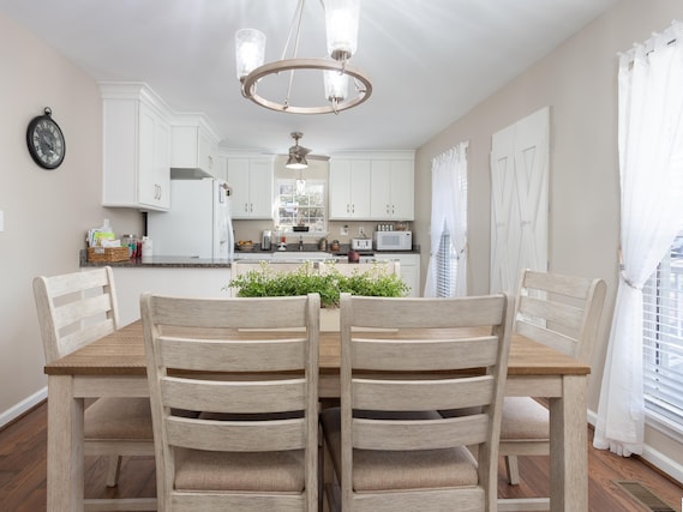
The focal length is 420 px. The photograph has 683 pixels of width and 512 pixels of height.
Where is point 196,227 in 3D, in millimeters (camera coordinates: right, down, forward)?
(-1487, -294, 4301)

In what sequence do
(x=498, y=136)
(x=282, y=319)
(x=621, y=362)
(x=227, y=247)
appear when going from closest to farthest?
(x=282, y=319), (x=621, y=362), (x=498, y=136), (x=227, y=247)

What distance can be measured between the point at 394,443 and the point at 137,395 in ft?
2.32

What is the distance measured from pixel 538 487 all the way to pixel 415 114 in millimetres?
3377

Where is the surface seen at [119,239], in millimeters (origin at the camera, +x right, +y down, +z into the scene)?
(-2005, -152, 3784)

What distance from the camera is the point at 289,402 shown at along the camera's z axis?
1020 mm

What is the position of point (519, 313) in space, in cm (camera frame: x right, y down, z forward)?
(78, 25, 187)

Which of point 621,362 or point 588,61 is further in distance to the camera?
point 588,61

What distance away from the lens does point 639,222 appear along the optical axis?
81.6 inches

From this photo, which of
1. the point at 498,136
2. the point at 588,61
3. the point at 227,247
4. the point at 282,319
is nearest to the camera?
the point at 282,319

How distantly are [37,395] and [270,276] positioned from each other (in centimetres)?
228

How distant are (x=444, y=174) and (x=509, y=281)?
5.73 ft

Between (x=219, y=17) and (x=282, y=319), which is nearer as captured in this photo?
(x=282, y=319)

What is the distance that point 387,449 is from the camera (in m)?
1.05

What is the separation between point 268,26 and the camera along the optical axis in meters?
2.51

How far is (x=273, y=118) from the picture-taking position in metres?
4.31

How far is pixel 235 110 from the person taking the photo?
4101 millimetres

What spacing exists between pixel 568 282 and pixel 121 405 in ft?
5.48

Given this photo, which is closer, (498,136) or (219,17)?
(219,17)

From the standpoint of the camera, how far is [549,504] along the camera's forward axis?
4.39ft

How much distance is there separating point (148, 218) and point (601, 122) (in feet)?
12.9

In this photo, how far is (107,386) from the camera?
1162mm

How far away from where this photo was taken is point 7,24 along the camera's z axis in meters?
2.41
